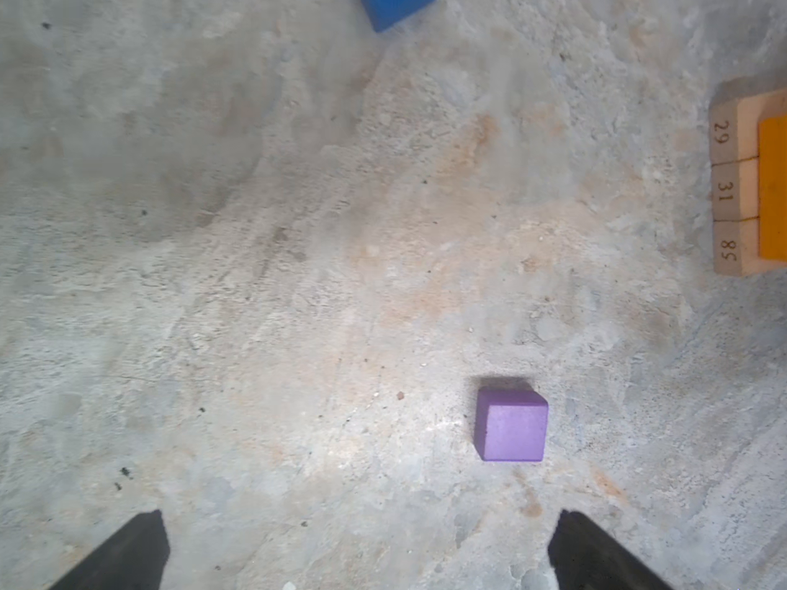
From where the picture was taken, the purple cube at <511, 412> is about 8.0 in away.
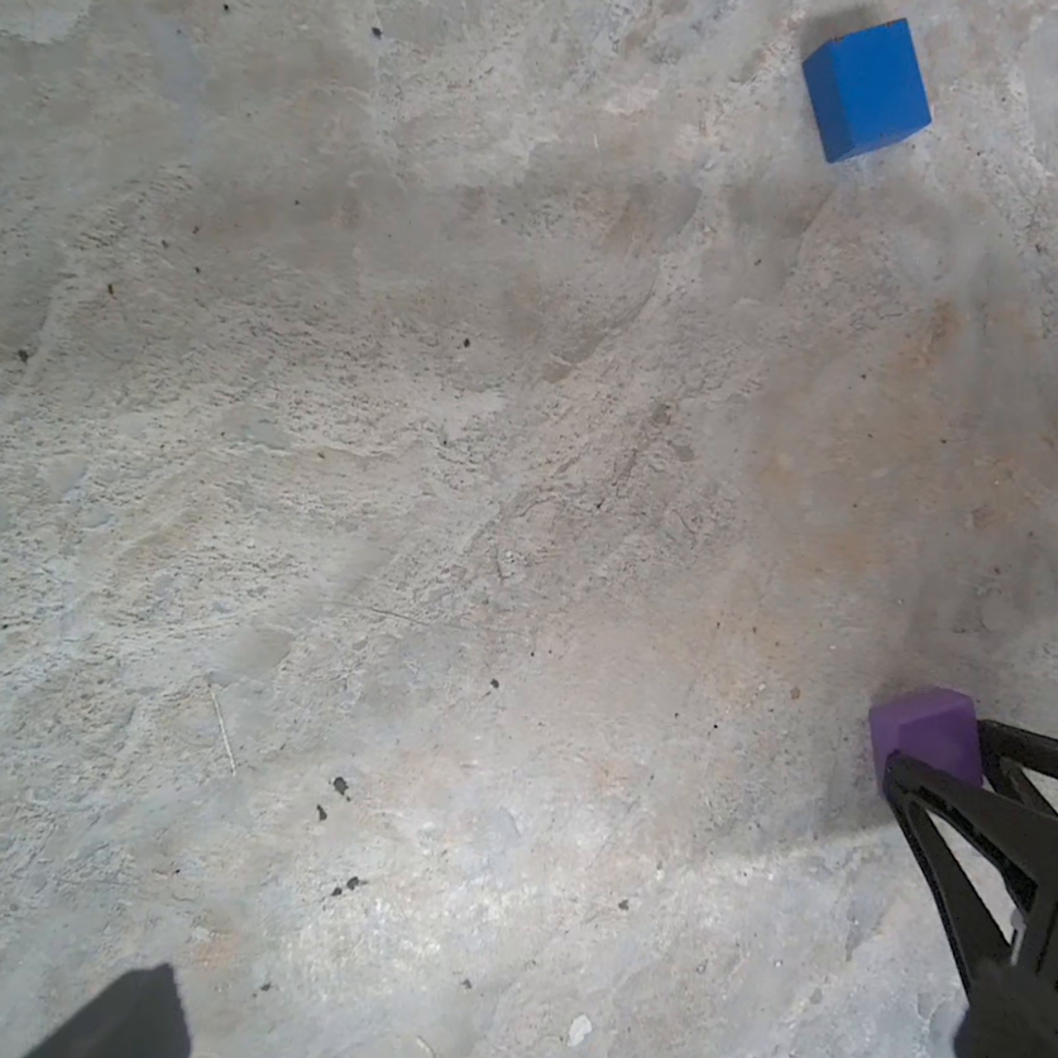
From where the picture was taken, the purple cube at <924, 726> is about 10.7 in away.
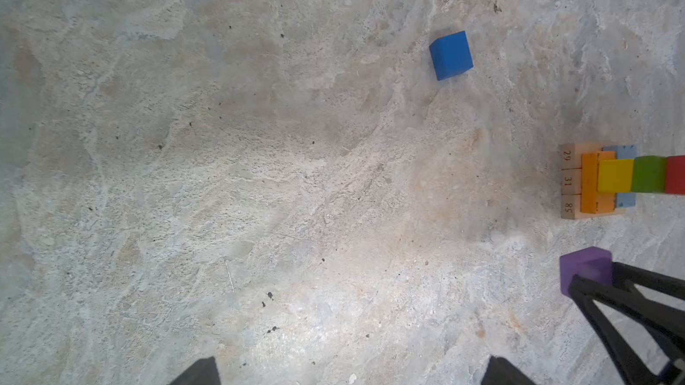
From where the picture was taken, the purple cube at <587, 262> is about 8.9 in away.
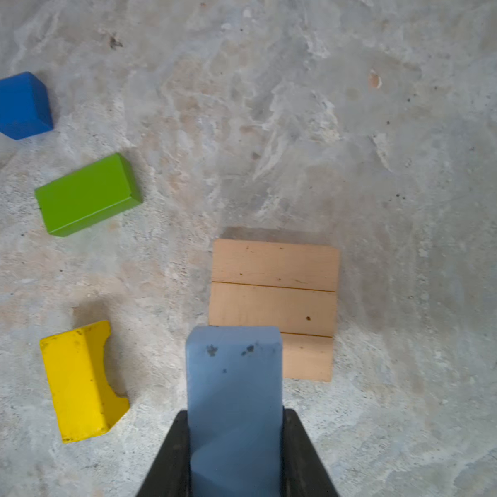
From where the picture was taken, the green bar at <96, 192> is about 6.9 in away.
